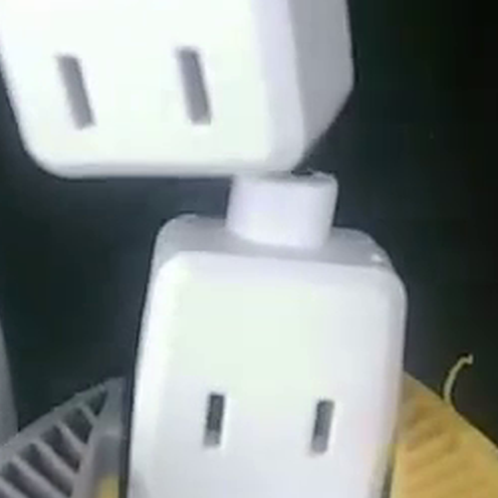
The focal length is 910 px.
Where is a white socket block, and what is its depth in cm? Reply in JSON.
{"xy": [272, 324], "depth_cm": 9.8}
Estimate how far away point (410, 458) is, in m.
0.11
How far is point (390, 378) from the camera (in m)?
0.10
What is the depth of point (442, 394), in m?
0.12
